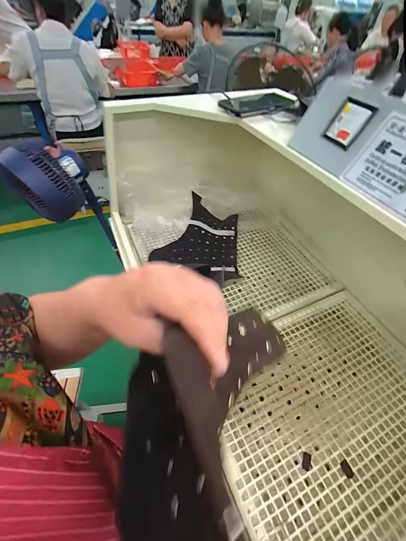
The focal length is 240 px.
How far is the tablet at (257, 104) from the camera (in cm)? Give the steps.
Edge pixels: (220, 107), (297, 100)
Physical size ~ 17.3 cm
Apparent size = sqrt((297 - 220)**2 + (107 - 100)**2) = 77 px
Depth = focal length * physical size / apparent size = 240 * 17.3 / 77 = 53.9 cm
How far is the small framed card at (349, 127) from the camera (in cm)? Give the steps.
Edge pixels: (363, 102), (333, 142)
Physical size ~ 7.2 cm
Apparent size = sqrt((363 - 333)**2 + (142 - 102)**2) = 50 px
Depth = focal length * physical size / apparent size = 240 * 7.2 / 50 = 34.6 cm
